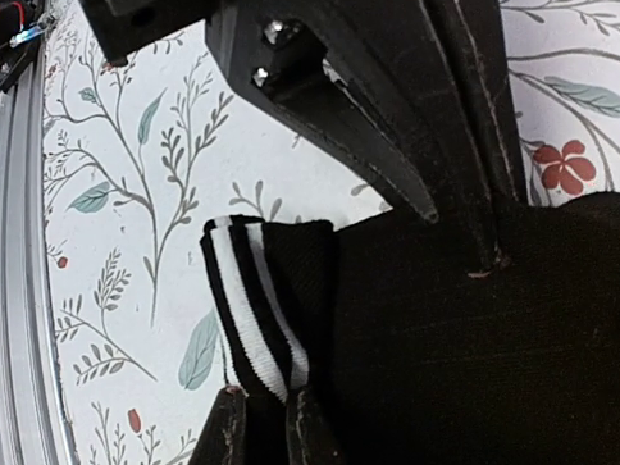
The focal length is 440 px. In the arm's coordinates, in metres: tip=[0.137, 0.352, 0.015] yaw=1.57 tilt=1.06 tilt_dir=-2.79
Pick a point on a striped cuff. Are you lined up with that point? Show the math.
Striped cuff: at (254, 319)
Going straight down, the gripper lands at: (291, 402)
Offset right in the picture: about 0.005 m, after correcting for the viewing angle (in raw pixels, the point is left of the landing spot)
Offset up in the picture: about 0.018 m
Picture right, in the arm's axes = (cos(yaw), sin(yaw)) = (cos(1.57), sin(1.57)) = (0.001, 1.000)
Picture up, in the arm's axes = (-sin(yaw), cos(yaw)) = (-1.000, 0.001)
Move = offset right * picture right + offset up * picture up = 0.005 * (0.001, 1.000) + 0.018 * (-1.000, 0.001) = (-0.018, 0.005) m
Target = tip + move = (0.137, 0.352) + (-0.018, 0.005) = (0.119, 0.357) m
Distance to move = sqrt((-0.018)^2 + 0.005^2) = 0.019 m
Lined up (within 0.02 m)? 0.019 < 0.02, so yes
